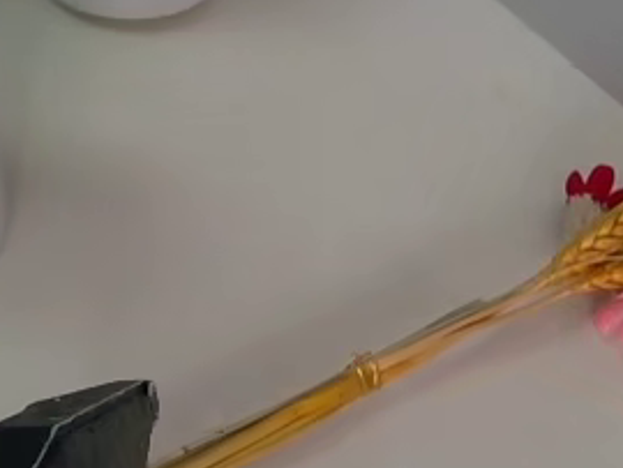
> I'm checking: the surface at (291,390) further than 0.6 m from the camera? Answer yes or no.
no
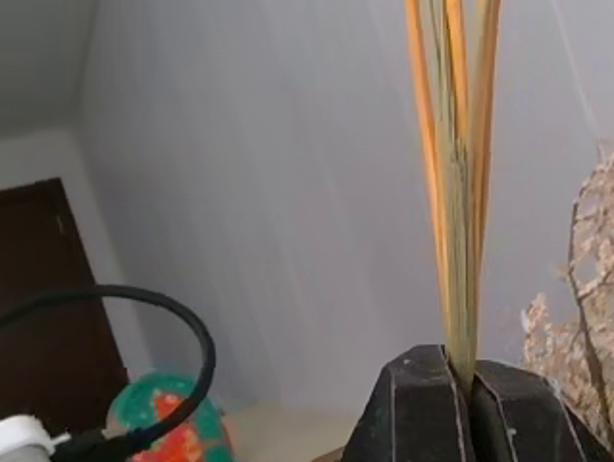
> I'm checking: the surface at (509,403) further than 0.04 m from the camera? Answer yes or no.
yes
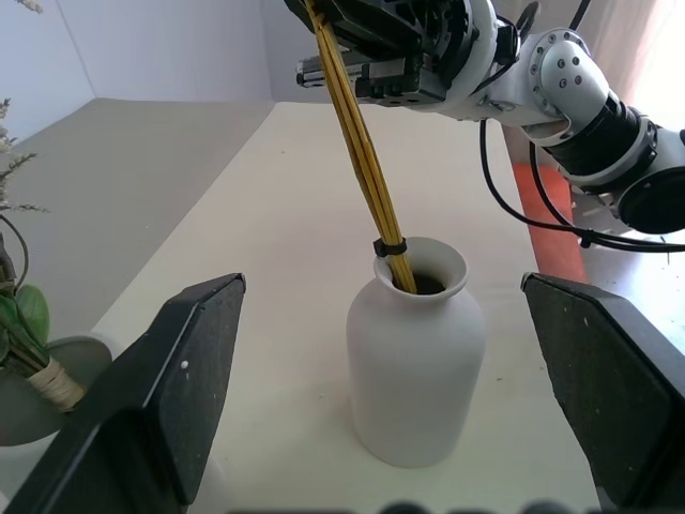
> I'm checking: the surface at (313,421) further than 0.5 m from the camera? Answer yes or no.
no
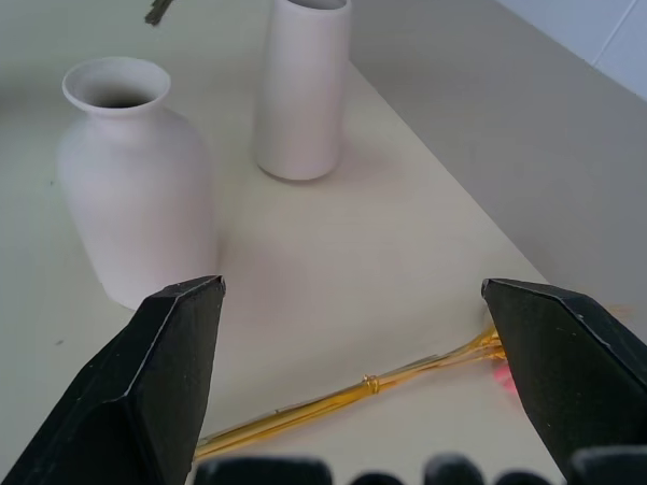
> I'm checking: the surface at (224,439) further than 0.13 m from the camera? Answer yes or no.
yes
